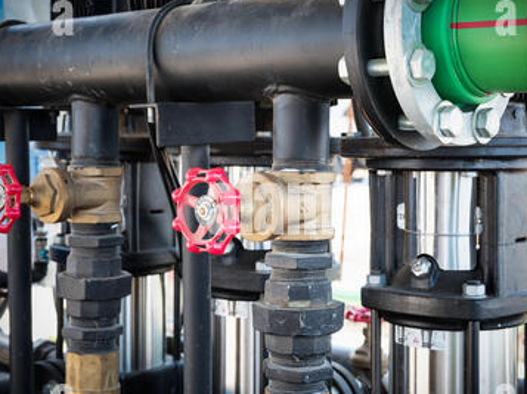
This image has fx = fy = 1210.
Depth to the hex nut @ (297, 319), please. 100.7 centimetres.
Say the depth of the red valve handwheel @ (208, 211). 98.2 centimetres.
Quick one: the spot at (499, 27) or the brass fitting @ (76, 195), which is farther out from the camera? The brass fitting @ (76, 195).
